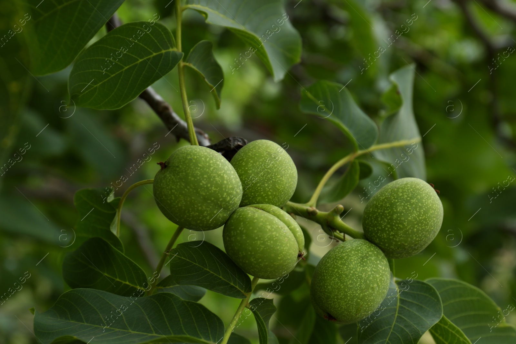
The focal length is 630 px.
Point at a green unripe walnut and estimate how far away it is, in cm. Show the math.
Pixel: (197, 189)
Opposite edges: (158, 171), (237, 207)
Size in the image = √((237 - 158)² + (207 - 171)²) = 87 px
True size ≈ 4.0 cm
Distance = focal length · true size / size in the image = 630 · 4.0 / 87 = 29.0 cm
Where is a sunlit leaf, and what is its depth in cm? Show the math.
Pixel: (123, 65)
Opposite edges: (70, 96), (171, 35)
Size in the image = √((171 - 70)² + (96 - 35)²) = 118 px
True size ≈ 5.9 cm
Distance = focal length · true size / size in the image = 630 · 5.9 / 118 = 31.5 cm
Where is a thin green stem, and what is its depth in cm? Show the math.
Pixel: (351, 159)
Opposite edges: (305, 203), (420, 137)
Size in the image = √((420 - 305)² + (203 - 137)²) = 133 px
True size ≈ 8.1 cm
Distance = focal length · true size / size in the image = 630 · 8.1 / 133 = 38.4 cm
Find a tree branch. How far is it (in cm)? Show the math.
Pixel: (163, 105)
Opposite edges: (105, 24), (205, 146)
Size in the image = √((205 - 105)² + (146 - 24)²) = 158 px
True size ≈ 8.8 cm
Distance = focal length · true size / size in the image = 630 · 8.8 / 158 = 35.1 cm
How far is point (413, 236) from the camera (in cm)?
31.0
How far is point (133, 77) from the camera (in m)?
0.317
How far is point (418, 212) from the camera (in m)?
0.309
